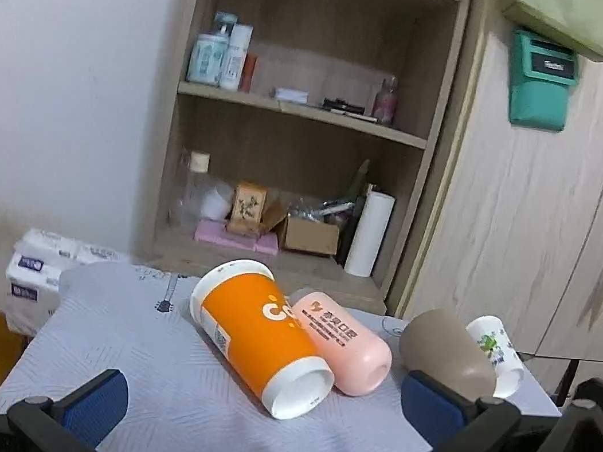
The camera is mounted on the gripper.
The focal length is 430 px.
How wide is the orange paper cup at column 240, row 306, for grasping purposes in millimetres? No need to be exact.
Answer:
66 mm
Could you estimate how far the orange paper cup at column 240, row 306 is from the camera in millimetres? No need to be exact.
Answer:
367 mm
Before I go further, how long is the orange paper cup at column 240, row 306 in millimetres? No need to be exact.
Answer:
153 mm
